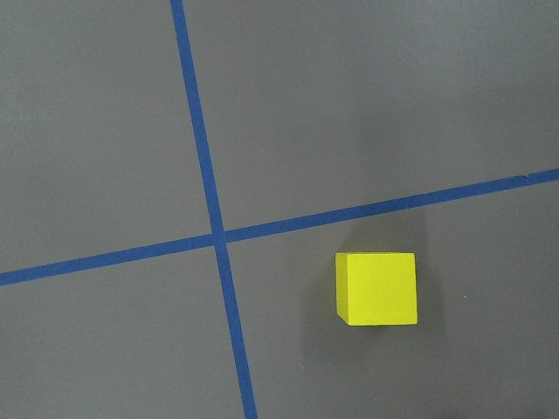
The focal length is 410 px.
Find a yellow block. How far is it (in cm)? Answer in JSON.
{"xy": [376, 283], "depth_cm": 28.9}
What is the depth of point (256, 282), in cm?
33.4
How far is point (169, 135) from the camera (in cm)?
33.7
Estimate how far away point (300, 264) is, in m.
0.337
